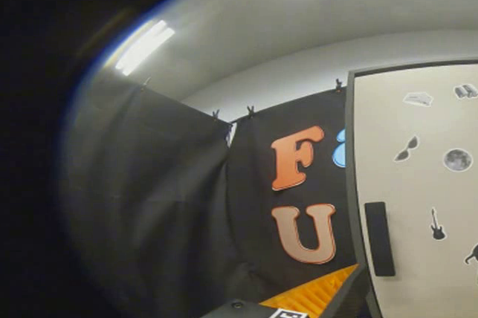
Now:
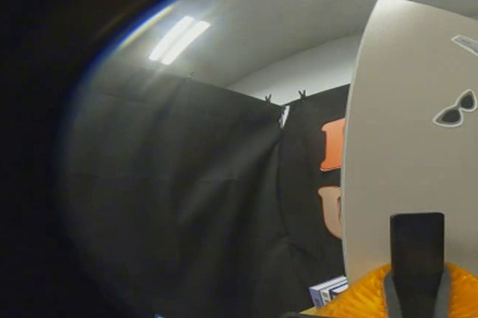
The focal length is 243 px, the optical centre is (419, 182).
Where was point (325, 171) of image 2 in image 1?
[277, 190]
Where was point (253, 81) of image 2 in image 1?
[204, 95]
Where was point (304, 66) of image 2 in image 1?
[250, 83]
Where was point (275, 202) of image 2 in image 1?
[226, 226]
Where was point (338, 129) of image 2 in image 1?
[288, 146]
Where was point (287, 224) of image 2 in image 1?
[240, 249]
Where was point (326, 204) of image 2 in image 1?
[282, 226]
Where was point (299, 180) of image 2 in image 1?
[250, 201]
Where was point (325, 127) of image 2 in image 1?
[274, 144]
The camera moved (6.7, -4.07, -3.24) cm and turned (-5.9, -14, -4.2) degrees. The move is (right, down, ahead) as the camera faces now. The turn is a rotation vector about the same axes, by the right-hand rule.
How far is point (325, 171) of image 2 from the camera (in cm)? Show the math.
In image 1: (277, 190)
Lens distortion: too large to triangulate
Depth by eye ≈ 110.4 cm
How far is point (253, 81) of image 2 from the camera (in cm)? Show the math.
In image 1: (204, 95)
Lens distortion: too large to triangulate
Depth by eye ≈ 193.6 cm
